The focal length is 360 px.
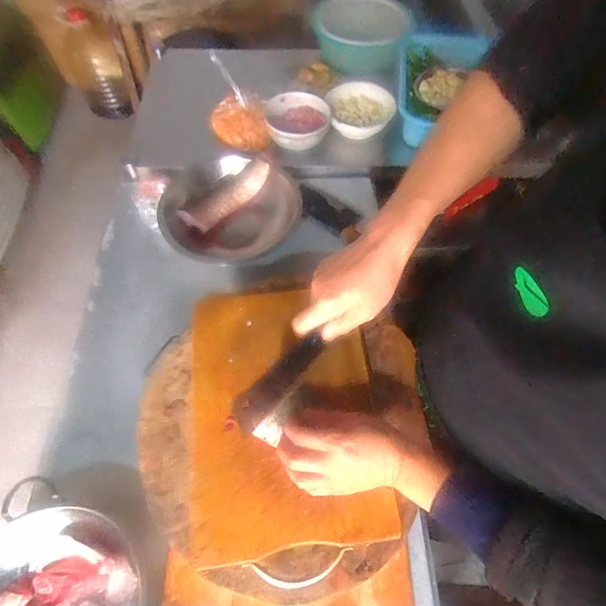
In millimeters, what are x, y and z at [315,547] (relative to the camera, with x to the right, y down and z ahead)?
(14, 289, 430)

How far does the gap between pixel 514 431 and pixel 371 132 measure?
0.74 m

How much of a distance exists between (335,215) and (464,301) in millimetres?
526

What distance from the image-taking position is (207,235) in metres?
0.76

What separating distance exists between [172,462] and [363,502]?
0.818 feet

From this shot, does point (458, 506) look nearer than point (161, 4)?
Yes

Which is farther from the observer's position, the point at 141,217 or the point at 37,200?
the point at 37,200

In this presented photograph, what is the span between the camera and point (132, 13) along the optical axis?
1.15 m

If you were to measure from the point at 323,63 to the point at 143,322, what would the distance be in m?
0.81

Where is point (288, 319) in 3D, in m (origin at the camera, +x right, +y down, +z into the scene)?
(-0.022, 0.026, 0.560)

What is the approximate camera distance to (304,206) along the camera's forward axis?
818mm

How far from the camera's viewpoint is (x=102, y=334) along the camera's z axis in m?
0.67

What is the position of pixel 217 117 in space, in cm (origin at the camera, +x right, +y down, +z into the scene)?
(-19.7, -42.5, 83.6)

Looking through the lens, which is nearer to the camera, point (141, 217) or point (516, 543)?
point (516, 543)

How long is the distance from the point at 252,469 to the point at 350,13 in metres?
1.17

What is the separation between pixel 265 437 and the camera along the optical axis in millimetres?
462

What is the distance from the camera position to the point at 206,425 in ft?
1.61

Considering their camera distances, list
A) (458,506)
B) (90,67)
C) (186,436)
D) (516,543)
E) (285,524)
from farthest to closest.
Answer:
1. (90,67)
2. (186,436)
3. (285,524)
4. (458,506)
5. (516,543)

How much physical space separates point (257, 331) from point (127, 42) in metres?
1.36

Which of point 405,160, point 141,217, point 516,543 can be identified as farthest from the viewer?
point 405,160

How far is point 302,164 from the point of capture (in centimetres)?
80.7

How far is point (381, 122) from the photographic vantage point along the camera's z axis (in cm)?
85.7

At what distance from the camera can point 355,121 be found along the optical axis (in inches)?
34.42
